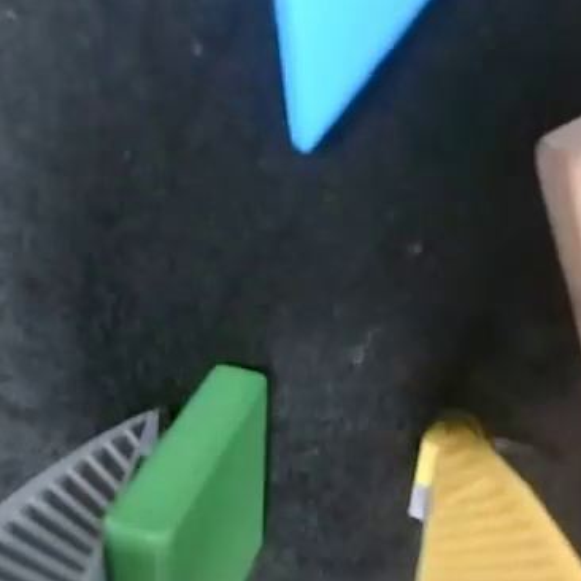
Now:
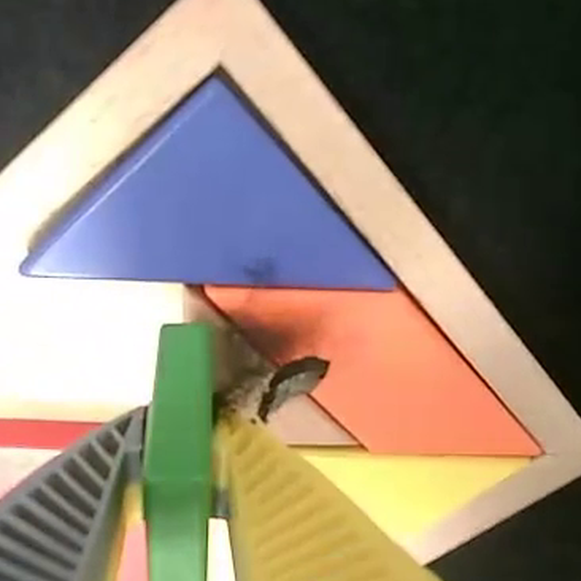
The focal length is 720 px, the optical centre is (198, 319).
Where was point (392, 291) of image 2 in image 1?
out of view
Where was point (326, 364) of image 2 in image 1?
out of view
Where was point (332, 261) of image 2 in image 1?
out of view
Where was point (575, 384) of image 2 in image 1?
out of view
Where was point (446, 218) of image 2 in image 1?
out of view
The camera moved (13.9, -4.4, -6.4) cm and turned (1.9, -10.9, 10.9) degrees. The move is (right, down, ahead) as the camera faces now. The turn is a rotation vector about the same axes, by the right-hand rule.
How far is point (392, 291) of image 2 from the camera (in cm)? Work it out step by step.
In image 1: out of view, so can't triangulate
Depth ≈ 12.4 cm
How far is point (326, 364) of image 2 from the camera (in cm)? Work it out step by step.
In image 1: out of view, so can't triangulate
Depth ≈ 12.4 cm
